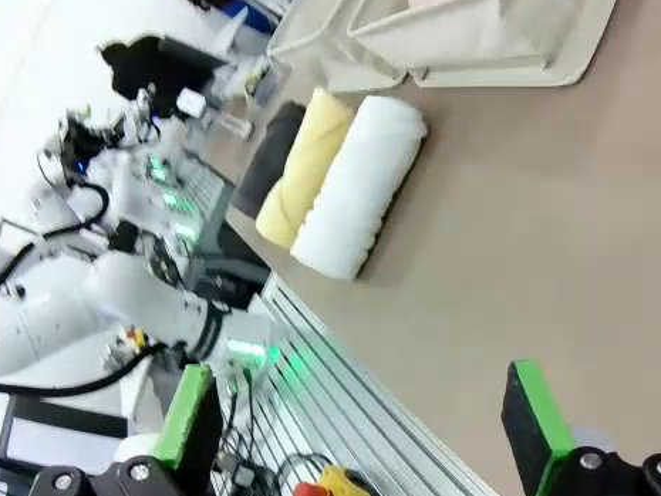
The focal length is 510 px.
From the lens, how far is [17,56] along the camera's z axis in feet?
14.06

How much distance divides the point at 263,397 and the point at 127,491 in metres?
0.97

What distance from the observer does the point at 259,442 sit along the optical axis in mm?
970

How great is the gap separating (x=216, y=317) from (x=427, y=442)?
0.56 m

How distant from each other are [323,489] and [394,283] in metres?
0.30

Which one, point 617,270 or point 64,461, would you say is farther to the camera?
point 64,461

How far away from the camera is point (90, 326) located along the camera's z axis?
3.011ft

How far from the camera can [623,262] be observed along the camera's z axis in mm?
309

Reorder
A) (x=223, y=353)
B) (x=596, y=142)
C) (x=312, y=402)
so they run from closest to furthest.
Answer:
(x=596, y=142), (x=312, y=402), (x=223, y=353)

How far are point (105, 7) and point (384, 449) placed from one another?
533.7cm

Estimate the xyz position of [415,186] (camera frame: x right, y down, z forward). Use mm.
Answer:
(93, -67, 559)

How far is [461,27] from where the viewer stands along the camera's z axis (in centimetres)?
40.9

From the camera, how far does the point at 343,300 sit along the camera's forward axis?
603mm

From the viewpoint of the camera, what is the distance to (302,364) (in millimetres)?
939

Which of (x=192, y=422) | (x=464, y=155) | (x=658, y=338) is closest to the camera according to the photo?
(x=192, y=422)

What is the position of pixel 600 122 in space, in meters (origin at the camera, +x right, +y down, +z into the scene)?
(0.214, -0.101, 0.364)

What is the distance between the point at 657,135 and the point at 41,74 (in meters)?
5.53

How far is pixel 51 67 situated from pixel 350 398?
517.2 cm

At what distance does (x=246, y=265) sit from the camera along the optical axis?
2.18 meters

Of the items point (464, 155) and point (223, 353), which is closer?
point (464, 155)

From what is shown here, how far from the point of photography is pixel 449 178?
0.51 meters

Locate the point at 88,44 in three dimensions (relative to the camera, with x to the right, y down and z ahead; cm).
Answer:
(-251.5, -206.0, 461.2)
